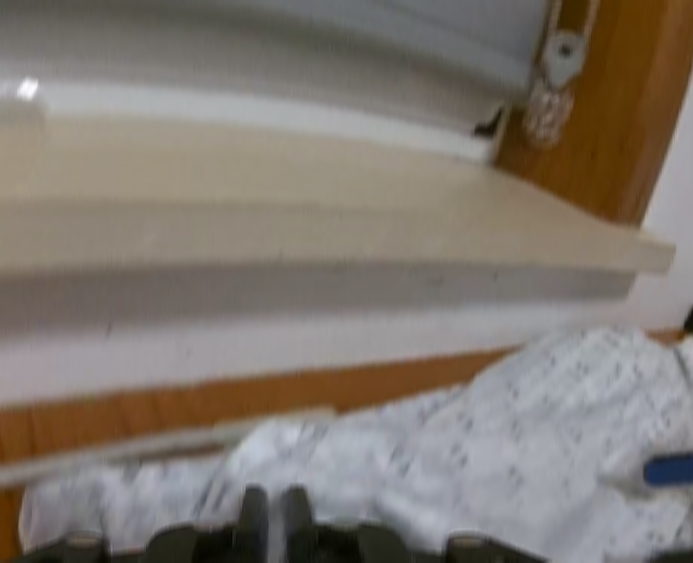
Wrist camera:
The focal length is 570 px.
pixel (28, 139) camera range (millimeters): 218
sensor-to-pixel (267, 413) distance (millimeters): 277
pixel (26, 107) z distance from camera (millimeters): 227
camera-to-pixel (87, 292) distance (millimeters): 231
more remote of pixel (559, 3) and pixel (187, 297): pixel (559, 3)
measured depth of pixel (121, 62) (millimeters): 264
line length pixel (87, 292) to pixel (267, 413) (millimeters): 107
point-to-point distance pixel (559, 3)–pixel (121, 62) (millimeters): 314
